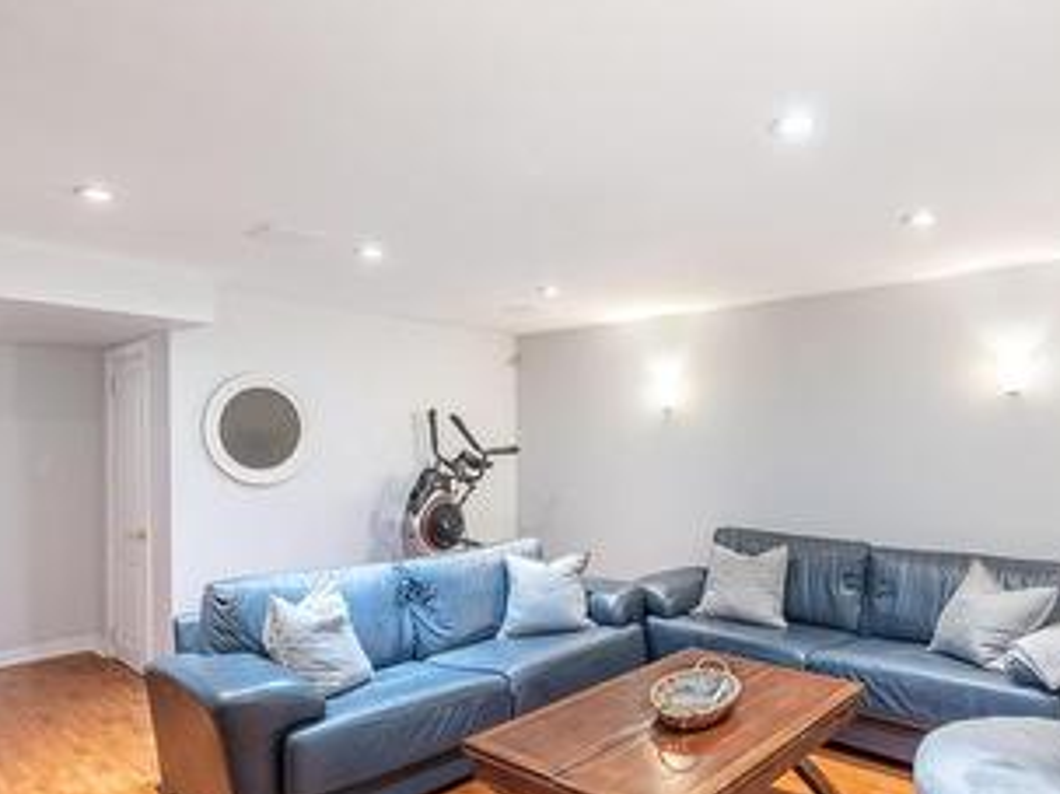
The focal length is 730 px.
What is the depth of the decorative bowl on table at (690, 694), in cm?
259.6
